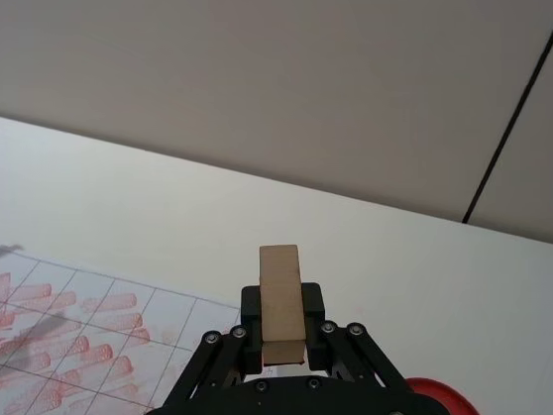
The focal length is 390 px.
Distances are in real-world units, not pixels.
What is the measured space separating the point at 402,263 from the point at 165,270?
196 millimetres

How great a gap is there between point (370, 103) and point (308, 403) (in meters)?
0.269

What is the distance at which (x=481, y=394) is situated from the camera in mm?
261

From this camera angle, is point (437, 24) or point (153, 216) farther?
point (153, 216)

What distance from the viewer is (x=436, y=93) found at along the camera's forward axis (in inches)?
11.92

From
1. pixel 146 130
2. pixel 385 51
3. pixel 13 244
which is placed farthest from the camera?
pixel 146 130

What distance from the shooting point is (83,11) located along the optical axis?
35.1 cm

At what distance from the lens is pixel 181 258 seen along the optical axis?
1.058 feet

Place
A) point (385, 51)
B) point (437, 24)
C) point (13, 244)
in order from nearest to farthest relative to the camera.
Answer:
point (437, 24)
point (385, 51)
point (13, 244)

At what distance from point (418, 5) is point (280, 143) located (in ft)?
0.548

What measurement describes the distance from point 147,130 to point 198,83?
0.095m

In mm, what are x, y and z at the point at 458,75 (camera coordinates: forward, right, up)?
(289, 136, 98)

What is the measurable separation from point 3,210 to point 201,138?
0.195m

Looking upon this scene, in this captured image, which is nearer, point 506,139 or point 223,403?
point 223,403

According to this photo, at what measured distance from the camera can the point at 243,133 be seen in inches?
15.18

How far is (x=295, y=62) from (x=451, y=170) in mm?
165

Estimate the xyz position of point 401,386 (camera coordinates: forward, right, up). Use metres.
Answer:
(0.125, 0.040, -0.057)

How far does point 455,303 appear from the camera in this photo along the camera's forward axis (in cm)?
30.7

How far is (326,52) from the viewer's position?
0.308 m

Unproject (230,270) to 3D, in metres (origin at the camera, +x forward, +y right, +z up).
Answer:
(0.317, -0.037, -0.051)

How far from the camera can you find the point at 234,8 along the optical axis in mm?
307

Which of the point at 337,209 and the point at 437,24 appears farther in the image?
the point at 337,209

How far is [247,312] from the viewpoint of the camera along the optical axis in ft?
0.526
